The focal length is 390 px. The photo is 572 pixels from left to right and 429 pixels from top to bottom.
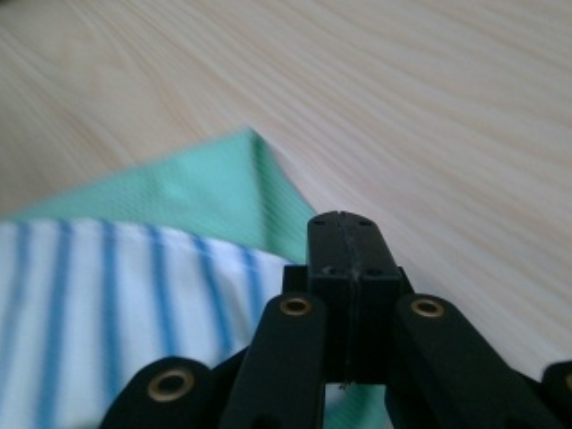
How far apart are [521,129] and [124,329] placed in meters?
0.176

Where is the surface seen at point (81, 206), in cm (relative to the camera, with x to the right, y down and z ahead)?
(-8.7, -0.3, 16.8)

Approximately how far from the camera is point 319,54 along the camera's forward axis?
7.85 inches

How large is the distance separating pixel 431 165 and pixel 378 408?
0.325ft

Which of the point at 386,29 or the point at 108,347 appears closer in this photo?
the point at 108,347

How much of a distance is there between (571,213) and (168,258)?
0.496 ft

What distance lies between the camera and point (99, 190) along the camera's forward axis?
172 millimetres

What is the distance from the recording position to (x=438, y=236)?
14.1cm

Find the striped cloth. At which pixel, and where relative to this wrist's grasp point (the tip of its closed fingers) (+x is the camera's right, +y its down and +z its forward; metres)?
[56,295], offset (-0.099, 0.024, 0.036)

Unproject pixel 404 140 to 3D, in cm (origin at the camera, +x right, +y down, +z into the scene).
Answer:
(5.1, -3.2, 16.5)

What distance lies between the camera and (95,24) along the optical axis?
0.782 feet

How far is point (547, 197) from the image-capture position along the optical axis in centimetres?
14.4

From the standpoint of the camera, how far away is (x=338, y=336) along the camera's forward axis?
0.073 m

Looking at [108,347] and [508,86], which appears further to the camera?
[508,86]

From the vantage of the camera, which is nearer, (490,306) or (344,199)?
(490,306)

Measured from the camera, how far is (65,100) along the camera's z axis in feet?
0.674

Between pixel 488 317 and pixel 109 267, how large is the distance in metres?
0.137

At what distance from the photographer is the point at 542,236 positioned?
0.447 ft
